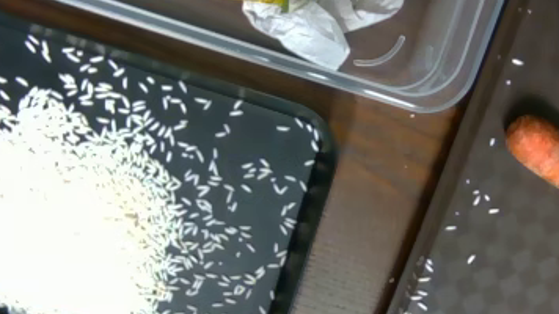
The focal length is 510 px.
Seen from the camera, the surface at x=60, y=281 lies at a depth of 0.308 m.
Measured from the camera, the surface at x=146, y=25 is 0.288 m away.
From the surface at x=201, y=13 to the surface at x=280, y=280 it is 0.154 m.
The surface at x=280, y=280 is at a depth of 0.299 m.
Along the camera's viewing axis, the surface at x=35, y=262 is 0.308 m out.
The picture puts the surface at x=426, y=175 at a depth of 0.285 m.
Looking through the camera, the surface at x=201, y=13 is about 0.284 m away.
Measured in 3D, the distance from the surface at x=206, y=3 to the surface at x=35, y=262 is 0.172 m.
